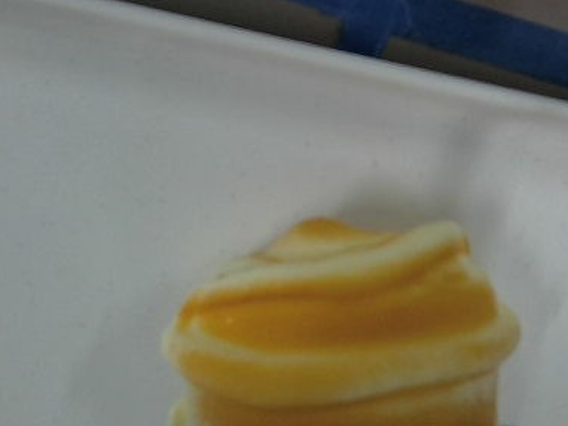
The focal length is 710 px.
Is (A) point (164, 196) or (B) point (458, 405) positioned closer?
(B) point (458, 405)

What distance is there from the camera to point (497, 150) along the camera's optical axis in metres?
0.140

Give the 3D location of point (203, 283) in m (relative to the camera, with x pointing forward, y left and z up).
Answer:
(0.151, 0.017, -0.015)

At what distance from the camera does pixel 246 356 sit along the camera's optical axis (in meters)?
0.114

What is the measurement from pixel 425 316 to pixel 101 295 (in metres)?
0.073

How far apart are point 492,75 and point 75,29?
8.2cm

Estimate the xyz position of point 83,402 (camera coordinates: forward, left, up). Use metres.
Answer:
(0.159, 0.045, -0.042)

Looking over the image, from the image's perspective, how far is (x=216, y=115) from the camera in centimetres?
14.3

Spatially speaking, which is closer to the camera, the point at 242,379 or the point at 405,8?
the point at 242,379

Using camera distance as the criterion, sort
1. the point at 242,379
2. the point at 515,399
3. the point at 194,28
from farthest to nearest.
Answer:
the point at 515,399
the point at 194,28
the point at 242,379

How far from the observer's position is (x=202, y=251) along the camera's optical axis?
15.0 centimetres

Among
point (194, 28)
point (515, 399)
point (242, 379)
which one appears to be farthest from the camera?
point (515, 399)

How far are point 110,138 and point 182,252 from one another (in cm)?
2.8

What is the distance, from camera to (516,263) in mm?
147

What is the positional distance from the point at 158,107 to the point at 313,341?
0.059 meters

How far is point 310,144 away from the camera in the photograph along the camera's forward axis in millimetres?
143

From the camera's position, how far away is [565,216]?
145 millimetres

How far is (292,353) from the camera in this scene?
4.42 inches

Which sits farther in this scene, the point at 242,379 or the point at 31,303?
the point at 31,303

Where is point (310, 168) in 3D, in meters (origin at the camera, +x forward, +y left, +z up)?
(0.144, -0.005, 0.009)

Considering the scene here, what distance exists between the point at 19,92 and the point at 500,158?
0.097 metres

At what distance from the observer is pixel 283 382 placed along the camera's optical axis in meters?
0.111

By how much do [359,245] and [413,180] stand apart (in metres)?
0.026
